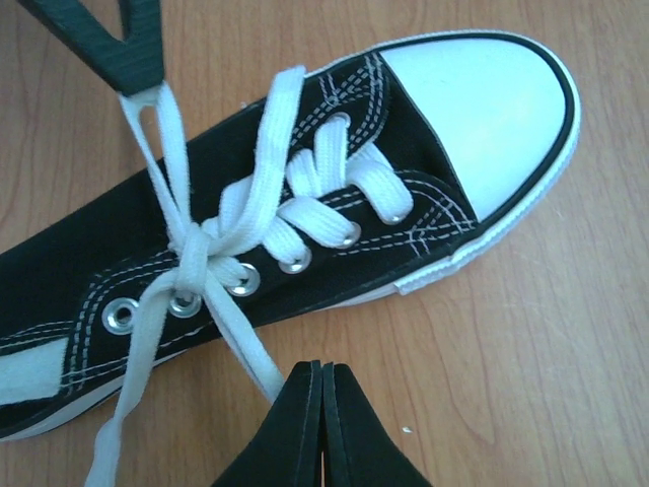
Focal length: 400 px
> In a horizontally flipped copy of this photo, which side would the shoe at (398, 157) be on compared with the knot, left or right?
Left
> If a horizontal line swept up the image from its bottom edge, which would it touch first, the shoe or the knot?
The knot
> If this photo were printed on thin paper and viewed from the front, which side would the knot be on, right or left?
Left
> Scanning this photo from top to bottom, which of the knot or the toe cap at (490, 96) do you reach last?
The knot
> To slip past the toe cap at (490, 96) without contact, should the gripper travel along the right or left part of the frame?
Left
